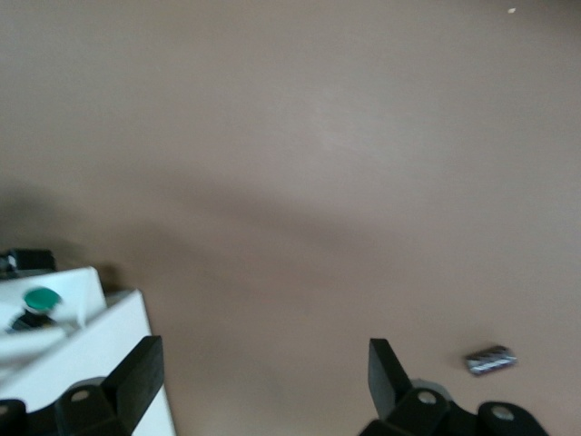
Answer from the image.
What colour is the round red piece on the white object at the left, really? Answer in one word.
Green
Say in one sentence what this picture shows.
It shows a mostly bare beige-brown surface seen past two black gripper fingers, with a white object with a green round top on it at the left and a small dark, shiny object at the right.
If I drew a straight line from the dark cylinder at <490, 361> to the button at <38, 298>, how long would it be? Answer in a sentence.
From the dark cylinder at <490, 361> to the button at <38, 298> it is 62.4 cm.
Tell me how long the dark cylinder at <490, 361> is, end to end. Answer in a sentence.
Measured along its longest side, the dark cylinder at <490, 361> is about 6.8 cm.
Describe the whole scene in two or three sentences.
A plain beige-brown surface fills most of the view, with soft shadows across it. At the lower left there is a white box-like object with a round green piece and some black parts, and a small dark, shiny object lies at the lower right. Two black gripper fingers with visible screws reach in from the bottom edge.
